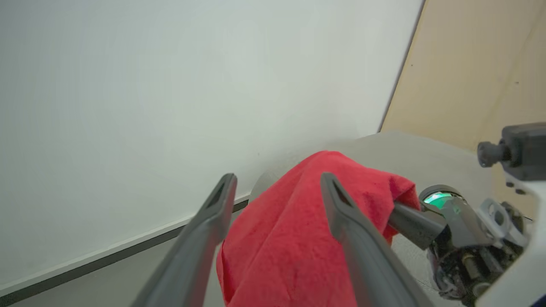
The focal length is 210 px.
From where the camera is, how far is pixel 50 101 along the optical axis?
1.316ft

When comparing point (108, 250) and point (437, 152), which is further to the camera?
point (437, 152)

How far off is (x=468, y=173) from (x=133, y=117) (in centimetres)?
101.5

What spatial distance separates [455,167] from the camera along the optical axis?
0.69 meters

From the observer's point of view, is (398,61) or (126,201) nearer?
(126,201)

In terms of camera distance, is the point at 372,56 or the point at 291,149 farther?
the point at 372,56

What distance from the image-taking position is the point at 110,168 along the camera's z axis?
52.7 cm

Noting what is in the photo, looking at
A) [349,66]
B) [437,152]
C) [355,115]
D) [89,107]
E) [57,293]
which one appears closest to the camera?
[89,107]

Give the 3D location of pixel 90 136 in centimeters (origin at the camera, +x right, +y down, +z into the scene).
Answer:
(-43.2, -6.2, 47.3)

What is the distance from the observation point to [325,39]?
85.8 centimetres

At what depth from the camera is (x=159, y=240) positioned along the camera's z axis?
2.320ft

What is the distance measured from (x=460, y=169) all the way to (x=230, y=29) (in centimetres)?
85.7

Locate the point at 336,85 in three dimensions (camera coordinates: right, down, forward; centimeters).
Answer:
(31.7, -39.0, 104.7)

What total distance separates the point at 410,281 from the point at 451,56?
5.183ft

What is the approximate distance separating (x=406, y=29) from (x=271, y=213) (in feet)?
5.46

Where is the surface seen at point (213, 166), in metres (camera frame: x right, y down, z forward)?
(-0.216, 0.011, 0.746)

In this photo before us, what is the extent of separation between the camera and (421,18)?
119.0 centimetres

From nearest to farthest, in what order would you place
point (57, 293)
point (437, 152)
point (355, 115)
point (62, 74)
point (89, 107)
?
point (62, 74) → point (89, 107) → point (57, 293) → point (437, 152) → point (355, 115)

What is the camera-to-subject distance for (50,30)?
36.1 cm

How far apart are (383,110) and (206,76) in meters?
1.41

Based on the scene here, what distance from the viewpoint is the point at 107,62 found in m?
0.44

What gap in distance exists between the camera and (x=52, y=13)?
0.35m

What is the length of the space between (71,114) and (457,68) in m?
1.68
